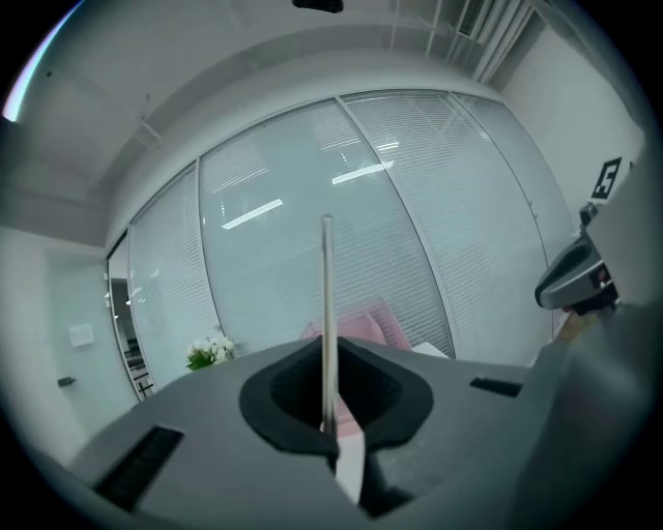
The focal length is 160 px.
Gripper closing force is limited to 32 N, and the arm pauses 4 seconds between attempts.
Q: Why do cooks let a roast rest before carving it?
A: So it keeps more of its juices.
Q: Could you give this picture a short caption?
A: Fisheye view of a glass-walled office
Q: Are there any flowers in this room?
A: Yes, white ones with green leaves.
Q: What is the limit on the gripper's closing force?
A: 32 N
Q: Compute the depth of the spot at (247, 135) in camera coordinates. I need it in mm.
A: 867 mm.
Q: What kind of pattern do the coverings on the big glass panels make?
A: They make fine, closely spaced horizontal lines, like slatted blinds.
